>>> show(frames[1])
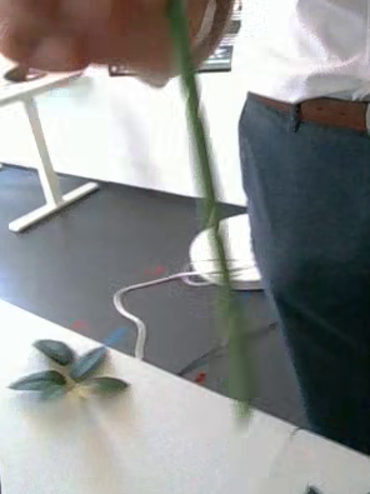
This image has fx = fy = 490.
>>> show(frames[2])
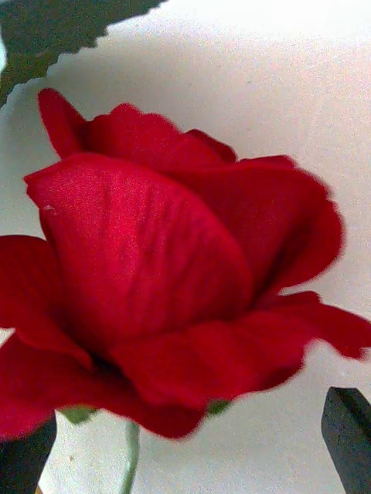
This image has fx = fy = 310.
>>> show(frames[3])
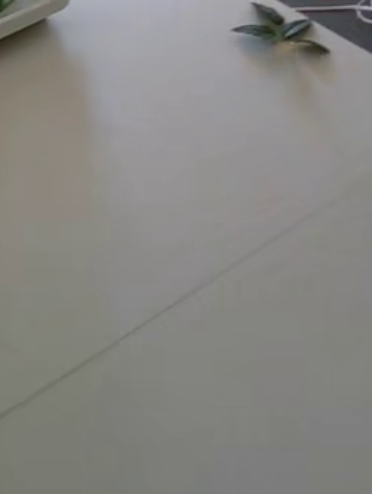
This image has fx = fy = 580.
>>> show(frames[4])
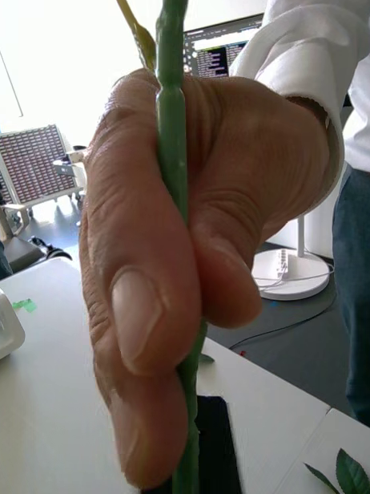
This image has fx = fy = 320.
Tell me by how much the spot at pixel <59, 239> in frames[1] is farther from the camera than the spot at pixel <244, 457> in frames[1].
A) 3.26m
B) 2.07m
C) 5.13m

B

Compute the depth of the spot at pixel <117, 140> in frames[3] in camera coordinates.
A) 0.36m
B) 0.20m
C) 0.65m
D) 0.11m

C

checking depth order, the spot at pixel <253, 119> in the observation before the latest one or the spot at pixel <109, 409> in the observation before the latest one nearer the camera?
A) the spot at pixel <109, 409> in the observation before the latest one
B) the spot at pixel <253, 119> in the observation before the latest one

A

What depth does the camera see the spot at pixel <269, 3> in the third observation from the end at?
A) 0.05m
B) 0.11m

B

